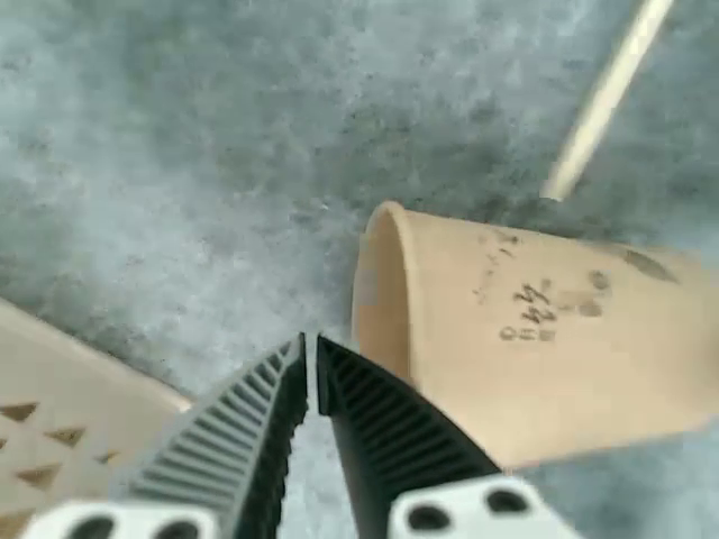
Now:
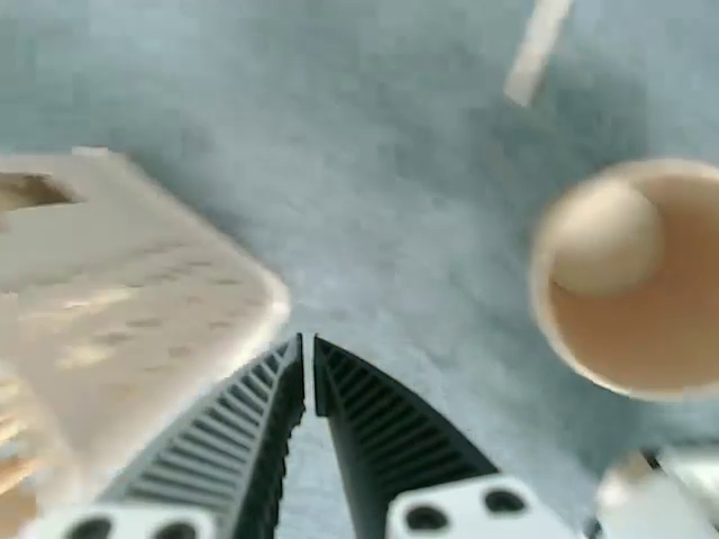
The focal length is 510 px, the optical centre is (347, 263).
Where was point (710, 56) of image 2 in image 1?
out of view
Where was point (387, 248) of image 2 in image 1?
hidden
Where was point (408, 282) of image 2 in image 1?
hidden
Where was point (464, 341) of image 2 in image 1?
hidden
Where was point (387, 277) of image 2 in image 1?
hidden
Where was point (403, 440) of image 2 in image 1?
on the gripper
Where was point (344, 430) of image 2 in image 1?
on the gripper
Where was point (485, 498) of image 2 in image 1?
on the gripper
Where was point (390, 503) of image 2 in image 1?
on the gripper
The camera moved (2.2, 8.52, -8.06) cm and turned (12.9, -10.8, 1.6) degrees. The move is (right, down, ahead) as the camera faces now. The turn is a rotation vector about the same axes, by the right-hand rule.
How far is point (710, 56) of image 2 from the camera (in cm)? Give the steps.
Same point in image 1: out of view, so can't triangulate
Estimated depth ≈ 19.1 cm
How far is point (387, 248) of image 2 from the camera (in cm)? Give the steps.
Same point in image 1: hidden, so can't triangulate
Estimated depth ≈ 23.2 cm
